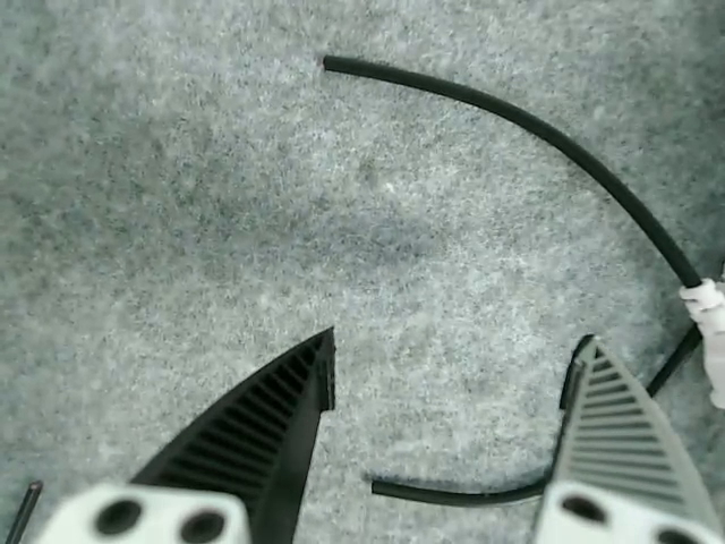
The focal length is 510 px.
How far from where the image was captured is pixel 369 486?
17.0 centimetres

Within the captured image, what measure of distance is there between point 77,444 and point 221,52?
135 millimetres

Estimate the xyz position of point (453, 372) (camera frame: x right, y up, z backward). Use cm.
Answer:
(2.9, -3.2, -16.3)

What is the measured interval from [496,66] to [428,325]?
3.15 inches

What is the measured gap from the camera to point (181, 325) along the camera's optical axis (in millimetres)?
164

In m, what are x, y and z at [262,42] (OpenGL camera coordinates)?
(-0.030, 0.068, -0.152)

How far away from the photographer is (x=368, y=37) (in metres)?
0.150

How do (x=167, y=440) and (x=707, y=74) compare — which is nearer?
(x=707, y=74)

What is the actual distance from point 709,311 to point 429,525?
10.8cm

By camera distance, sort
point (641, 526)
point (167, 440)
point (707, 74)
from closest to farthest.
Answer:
1. point (641, 526)
2. point (707, 74)
3. point (167, 440)

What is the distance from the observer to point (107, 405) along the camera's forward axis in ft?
0.555

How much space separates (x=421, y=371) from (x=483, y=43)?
10.0 centimetres

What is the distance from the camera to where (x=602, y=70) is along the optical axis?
149 millimetres

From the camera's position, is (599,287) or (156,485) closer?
(156,485)

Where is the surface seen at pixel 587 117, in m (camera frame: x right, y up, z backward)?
(0.066, 0.046, -0.151)

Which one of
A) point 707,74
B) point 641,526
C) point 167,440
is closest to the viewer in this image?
point 641,526

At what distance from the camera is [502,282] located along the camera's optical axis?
0.159m

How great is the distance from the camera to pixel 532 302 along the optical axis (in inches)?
6.26

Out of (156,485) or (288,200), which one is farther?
(288,200)

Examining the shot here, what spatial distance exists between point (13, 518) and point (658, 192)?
0.782 ft

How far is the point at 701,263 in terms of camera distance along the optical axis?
0.156 meters

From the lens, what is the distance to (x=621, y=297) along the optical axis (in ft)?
0.518

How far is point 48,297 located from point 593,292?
0.172 metres
